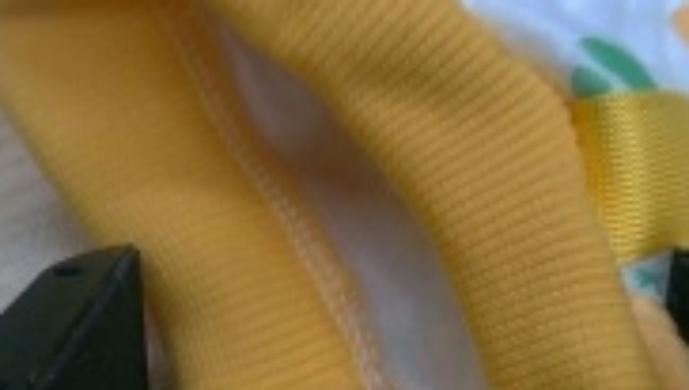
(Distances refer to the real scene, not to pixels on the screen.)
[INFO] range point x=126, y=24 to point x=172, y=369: 39 mm
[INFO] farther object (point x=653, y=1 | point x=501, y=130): point x=653, y=1
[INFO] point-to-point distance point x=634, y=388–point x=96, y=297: 51 mm
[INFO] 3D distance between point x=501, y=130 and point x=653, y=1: 59 mm
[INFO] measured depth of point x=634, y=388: 74 mm
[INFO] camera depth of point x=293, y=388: 85 mm
